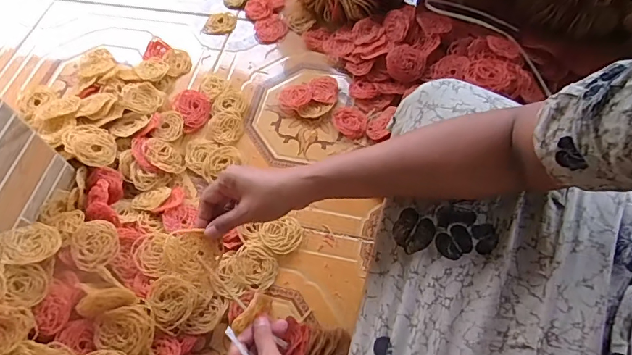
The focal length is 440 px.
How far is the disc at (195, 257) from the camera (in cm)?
48.8
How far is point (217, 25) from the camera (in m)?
0.846
